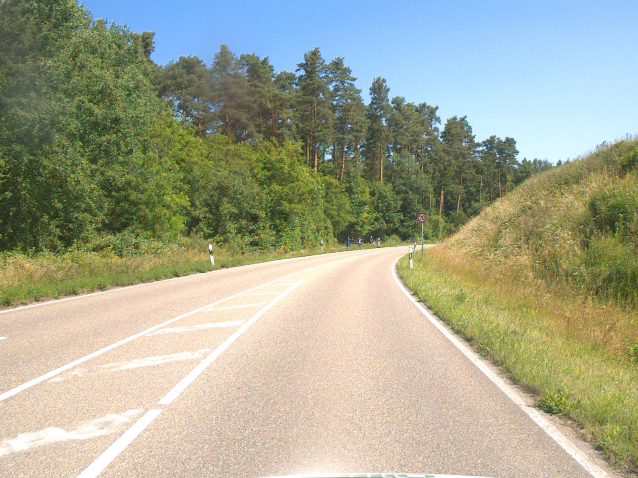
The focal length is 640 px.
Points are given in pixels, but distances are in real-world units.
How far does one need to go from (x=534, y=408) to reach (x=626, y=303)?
36.6ft

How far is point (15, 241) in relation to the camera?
2521cm

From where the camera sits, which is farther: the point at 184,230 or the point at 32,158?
the point at 184,230

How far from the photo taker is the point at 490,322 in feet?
32.8

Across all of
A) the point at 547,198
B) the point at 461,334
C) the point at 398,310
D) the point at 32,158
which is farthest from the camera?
the point at 547,198

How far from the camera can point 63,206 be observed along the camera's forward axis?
3035 cm

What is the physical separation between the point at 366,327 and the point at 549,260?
13.7 meters

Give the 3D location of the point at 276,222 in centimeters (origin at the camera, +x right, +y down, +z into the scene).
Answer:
(-359, -130, 5474)

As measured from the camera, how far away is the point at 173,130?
47.3 meters

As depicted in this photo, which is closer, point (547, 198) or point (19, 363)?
point (19, 363)

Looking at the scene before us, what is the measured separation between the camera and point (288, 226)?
57797 mm

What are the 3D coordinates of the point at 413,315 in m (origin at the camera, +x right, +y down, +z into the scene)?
(1.87, 1.45, 12.76)

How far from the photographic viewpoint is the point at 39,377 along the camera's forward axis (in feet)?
23.2

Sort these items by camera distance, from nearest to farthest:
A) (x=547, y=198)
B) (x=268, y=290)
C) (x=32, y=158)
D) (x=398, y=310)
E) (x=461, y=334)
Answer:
(x=461, y=334) → (x=398, y=310) → (x=268, y=290) → (x=32, y=158) → (x=547, y=198)

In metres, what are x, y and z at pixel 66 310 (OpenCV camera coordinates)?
(-5.00, 1.36, 13.06)

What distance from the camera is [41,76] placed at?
24358 millimetres

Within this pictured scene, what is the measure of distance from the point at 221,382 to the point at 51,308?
793 centimetres

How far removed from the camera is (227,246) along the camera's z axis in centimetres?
4614

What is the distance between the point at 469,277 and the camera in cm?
2096

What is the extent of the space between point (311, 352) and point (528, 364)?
289 cm

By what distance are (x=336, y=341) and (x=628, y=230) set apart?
14.6 metres

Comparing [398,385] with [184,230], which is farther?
[184,230]

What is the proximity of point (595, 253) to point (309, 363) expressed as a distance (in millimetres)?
14691
